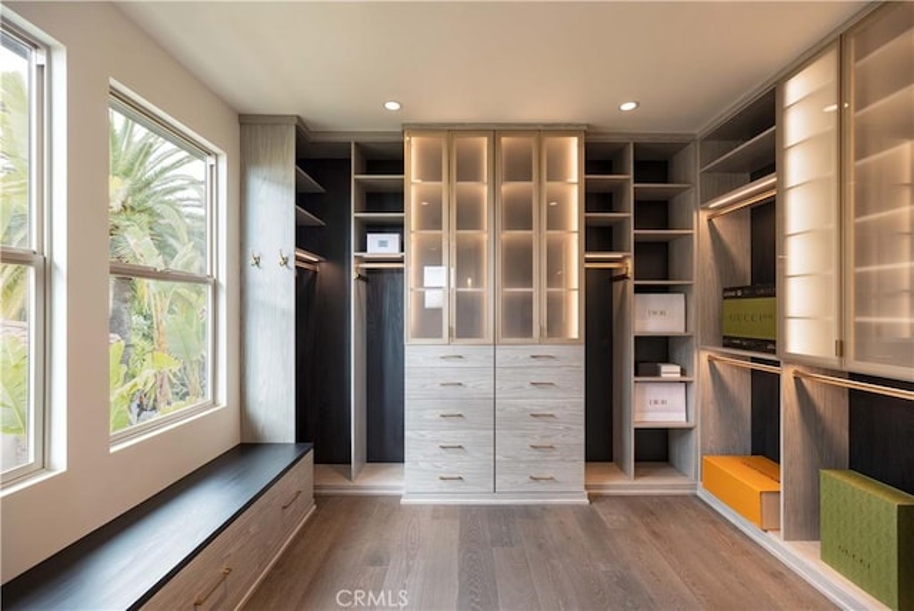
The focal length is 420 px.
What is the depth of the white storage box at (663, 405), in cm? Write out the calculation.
Endpoints: (634, 402), (686, 402)
True size ≈ 37.6 cm
Apparent size = 686 - 634 = 52 px
Depth = focal length · true size / apparent size = 420 · 37.6 / 52 = 303.7 cm
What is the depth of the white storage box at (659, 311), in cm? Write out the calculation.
Endpoints: (634, 314), (685, 314)
True size ≈ 37.7 cm
Apparent size = 685 - 634 = 51 px
Depth = focal length · true size / apparent size = 420 · 37.7 / 51 = 310.5 cm
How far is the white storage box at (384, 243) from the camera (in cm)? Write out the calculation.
Endpoints: (366, 243), (401, 243)
True size ≈ 25.4 cm
Apparent size = 401 - 366 = 35 px
Depth = focal length · true size / apparent size = 420 · 25.4 / 35 = 304.8 cm
